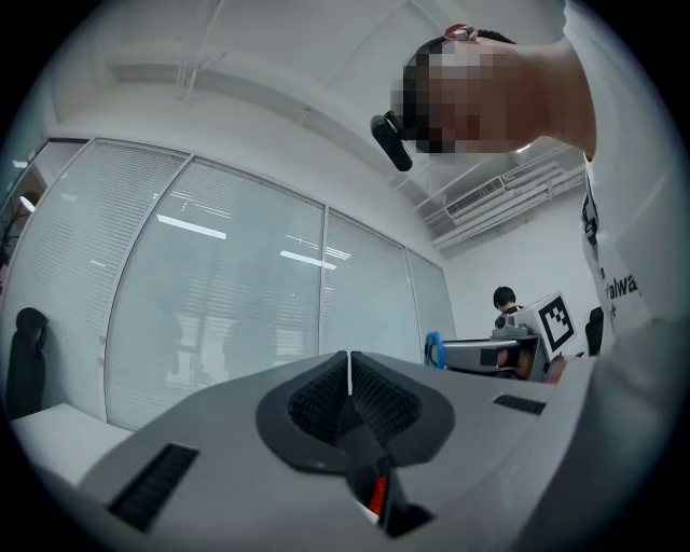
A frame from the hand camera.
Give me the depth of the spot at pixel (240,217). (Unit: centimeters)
Roughly 81.5 cm.
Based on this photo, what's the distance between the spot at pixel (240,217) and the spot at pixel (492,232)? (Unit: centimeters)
Estimated: 311.4 cm.
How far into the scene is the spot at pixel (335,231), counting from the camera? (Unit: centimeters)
Maybe 122.4 cm.
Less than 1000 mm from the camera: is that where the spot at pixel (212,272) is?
yes
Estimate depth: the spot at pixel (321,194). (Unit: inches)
Looks like 49.6 in.
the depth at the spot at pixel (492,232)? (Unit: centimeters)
I'd estimate 200.3 cm.
